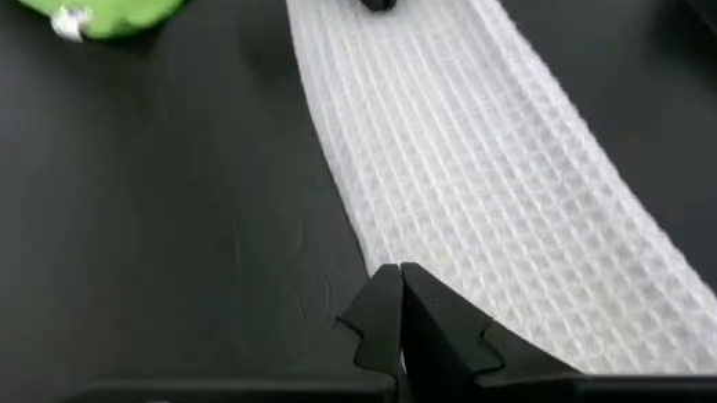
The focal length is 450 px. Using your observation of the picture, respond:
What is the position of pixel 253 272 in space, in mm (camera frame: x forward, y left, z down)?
(183, 43, 29)

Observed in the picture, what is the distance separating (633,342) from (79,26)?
311mm

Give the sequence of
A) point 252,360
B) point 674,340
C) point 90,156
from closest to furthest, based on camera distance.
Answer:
1. point 674,340
2. point 252,360
3. point 90,156

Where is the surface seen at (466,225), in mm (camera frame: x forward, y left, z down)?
(165, -40, 9)

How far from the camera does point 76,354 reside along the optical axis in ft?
0.566

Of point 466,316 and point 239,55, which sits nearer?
point 466,316

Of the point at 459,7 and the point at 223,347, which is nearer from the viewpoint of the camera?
the point at 223,347

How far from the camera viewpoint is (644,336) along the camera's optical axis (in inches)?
5.44

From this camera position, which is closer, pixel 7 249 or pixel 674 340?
pixel 674 340

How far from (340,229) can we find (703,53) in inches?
7.62

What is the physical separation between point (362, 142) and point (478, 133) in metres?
0.050

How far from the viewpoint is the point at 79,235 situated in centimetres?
19.9

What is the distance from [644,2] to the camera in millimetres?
234

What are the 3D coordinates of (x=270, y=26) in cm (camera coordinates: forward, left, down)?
(25.4, 5.0, -9.9)

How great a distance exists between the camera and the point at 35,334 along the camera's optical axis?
17.8 centimetres

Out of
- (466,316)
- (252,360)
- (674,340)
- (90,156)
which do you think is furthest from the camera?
(90,156)

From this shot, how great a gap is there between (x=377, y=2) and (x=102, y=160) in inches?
6.22

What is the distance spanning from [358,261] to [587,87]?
0.137 meters

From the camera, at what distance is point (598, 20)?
231 millimetres

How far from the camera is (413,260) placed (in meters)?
0.163

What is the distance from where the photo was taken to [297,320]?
171 millimetres

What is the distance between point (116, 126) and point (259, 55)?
0.083 metres

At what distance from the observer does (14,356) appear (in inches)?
6.86
